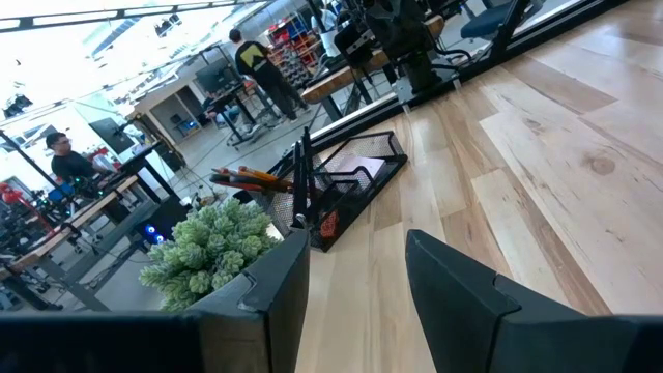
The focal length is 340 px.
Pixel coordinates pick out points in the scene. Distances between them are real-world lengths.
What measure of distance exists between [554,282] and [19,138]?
190.77 inches

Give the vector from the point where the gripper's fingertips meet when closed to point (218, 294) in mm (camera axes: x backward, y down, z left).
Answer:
(44, 1, 33)

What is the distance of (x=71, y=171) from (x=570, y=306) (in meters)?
4.343

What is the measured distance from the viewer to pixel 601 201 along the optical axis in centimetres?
28.2

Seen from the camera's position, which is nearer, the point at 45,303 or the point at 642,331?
the point at 642,331

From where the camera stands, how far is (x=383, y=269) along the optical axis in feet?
1.165

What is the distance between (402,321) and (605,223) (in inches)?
7.11

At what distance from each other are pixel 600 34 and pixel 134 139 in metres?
4.357

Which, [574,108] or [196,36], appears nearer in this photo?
[574,108]

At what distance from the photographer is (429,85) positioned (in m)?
0.695

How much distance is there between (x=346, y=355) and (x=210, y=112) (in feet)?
17.506

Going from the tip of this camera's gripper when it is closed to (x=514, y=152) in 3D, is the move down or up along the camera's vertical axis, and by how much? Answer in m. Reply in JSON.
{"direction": "up", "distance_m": 0.063}

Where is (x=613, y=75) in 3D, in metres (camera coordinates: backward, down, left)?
(-0.421, -0.145, -0.355)

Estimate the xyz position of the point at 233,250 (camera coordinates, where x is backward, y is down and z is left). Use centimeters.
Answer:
(-33.3, 6.0, 10.0)

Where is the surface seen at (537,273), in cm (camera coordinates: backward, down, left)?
(-26.0, 6.5, -15.9)

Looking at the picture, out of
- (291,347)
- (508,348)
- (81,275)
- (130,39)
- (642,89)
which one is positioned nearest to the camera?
(508,348)

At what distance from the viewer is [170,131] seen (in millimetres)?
4954

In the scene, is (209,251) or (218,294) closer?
(218,294)

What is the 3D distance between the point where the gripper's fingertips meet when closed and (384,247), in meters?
0.284

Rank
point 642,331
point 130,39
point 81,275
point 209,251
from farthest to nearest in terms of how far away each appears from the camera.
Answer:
point 130,39 > point 81,275 > point 209,251 > point 642,331

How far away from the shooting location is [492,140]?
17.62 inches

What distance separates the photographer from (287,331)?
2.88 inches

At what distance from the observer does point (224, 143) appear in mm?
5198

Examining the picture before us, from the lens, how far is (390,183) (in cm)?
49.7

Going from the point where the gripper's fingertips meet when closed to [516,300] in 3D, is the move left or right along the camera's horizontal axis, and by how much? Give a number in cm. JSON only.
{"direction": "right", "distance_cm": 2.4}

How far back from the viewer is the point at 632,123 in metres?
0.336

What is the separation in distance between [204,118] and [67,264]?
2.843 metres
